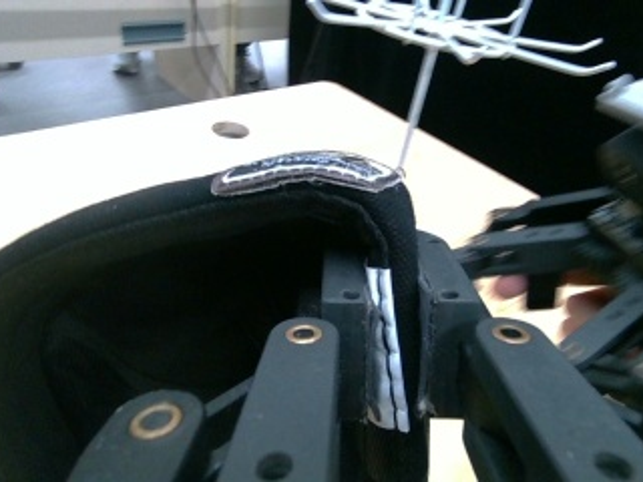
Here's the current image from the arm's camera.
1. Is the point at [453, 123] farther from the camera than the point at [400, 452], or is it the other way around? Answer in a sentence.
The point at [453, 123] is further.
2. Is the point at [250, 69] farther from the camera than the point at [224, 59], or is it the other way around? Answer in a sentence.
The point at [250, 69] is further.
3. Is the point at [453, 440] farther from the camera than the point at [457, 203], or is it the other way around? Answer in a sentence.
The point at [457, 203] is further.
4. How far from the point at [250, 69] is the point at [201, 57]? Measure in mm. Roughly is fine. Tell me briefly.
Somewhere around 265 mm.
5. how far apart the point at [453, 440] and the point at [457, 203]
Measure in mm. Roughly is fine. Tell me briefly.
289 mm
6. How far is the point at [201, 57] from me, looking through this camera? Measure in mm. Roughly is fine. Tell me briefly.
Approximately 1685 mm.
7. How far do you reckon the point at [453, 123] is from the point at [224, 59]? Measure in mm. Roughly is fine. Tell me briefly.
Straight line: 974 mm.
